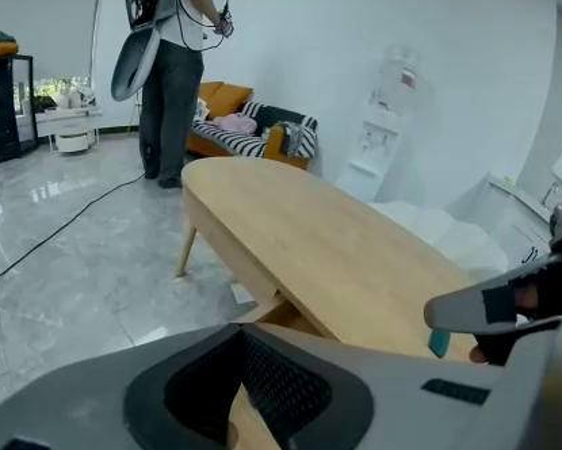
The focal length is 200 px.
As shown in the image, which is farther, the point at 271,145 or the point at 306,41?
the point at 306,41

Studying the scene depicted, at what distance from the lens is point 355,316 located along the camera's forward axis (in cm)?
26.2

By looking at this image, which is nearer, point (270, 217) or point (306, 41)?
point (270, 217)

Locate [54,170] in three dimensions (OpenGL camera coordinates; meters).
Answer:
(-1.714, 0.451, -0.959)

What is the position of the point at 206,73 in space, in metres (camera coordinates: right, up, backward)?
(-0.764, 1.734, -1.903)

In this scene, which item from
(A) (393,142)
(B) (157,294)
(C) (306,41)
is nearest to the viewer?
(B) (157,294)

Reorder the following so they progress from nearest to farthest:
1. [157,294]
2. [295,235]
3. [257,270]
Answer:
[257,270] → [295,235] → [157,294]

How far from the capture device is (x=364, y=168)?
135.6 cm

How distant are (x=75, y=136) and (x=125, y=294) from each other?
1.771 m

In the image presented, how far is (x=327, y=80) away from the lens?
1.490 m

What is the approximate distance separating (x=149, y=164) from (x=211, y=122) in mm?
741

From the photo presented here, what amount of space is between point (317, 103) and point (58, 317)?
6.766ft

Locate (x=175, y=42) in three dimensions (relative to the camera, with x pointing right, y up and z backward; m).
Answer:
(-0.510, 0.998, -0.783)

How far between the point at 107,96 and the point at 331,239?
2992mm

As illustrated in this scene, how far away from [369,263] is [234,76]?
7.257 ft

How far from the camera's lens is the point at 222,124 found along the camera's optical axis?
1.509m

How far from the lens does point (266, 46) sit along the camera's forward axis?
1.551 m

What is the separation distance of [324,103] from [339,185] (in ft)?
2.355

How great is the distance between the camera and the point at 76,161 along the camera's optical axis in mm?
1145

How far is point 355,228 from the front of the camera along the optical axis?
1.592 ft

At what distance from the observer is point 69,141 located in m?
1.126

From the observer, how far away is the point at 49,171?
3.017ft

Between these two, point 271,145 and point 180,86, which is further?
point 271,145
